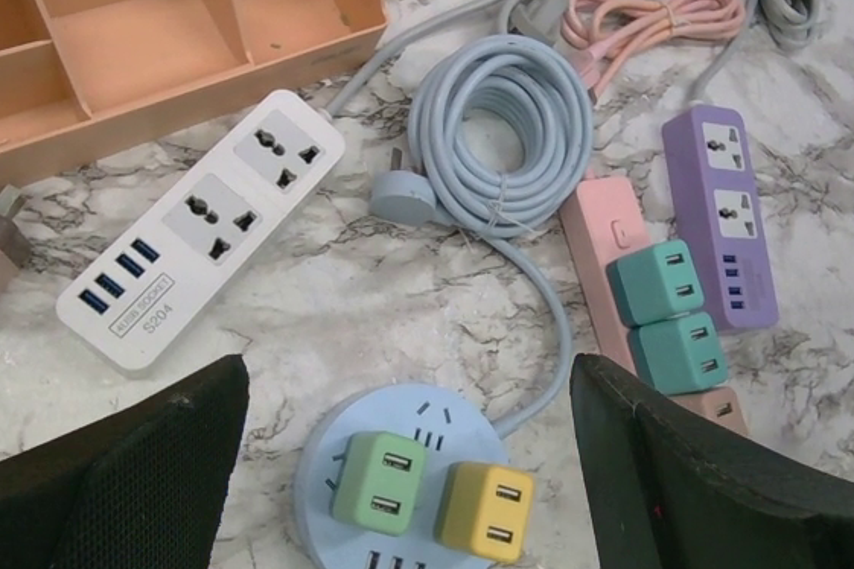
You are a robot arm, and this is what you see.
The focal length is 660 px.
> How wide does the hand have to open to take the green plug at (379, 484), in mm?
35 mm
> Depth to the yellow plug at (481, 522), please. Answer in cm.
28.5 cm
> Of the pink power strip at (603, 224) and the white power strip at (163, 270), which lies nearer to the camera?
the white power strip
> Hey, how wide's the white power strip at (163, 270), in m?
0.048 m
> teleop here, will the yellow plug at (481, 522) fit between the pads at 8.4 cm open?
yes
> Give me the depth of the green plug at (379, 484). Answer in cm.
27.0 cm
